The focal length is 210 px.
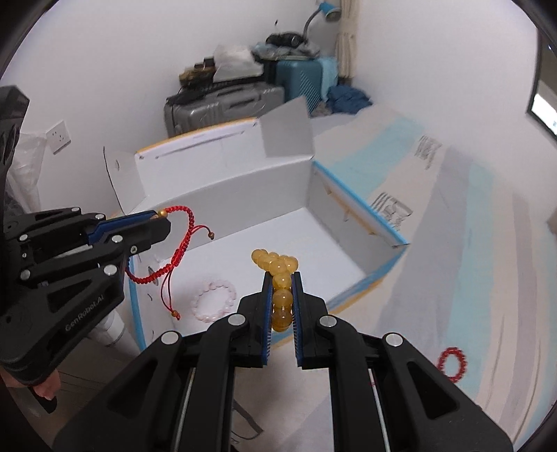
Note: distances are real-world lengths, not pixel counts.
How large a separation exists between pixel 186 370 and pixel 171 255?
34.3 cm

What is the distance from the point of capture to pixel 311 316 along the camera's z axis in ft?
0.282

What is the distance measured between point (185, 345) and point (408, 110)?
4.087 ft

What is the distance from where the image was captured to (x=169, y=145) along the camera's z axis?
44.8cm

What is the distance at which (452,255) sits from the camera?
40.3 cm

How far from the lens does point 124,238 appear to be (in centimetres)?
10.4

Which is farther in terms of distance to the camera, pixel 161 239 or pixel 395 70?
pixel 395 70

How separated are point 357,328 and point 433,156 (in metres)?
0.802

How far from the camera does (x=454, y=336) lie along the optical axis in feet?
0.883

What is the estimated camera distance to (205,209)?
336 mm

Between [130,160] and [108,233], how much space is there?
39.0 cm

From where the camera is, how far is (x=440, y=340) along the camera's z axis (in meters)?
0.269

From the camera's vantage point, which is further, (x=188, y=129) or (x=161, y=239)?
(x=188, y=129)

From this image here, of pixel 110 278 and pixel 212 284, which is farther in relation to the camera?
pixel 212 284

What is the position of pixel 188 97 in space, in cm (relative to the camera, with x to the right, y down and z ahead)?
(-32.9, -44.4, 58.4)

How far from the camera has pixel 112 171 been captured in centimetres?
24.7

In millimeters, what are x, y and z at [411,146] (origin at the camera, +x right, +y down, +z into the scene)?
(535, -338, 746)
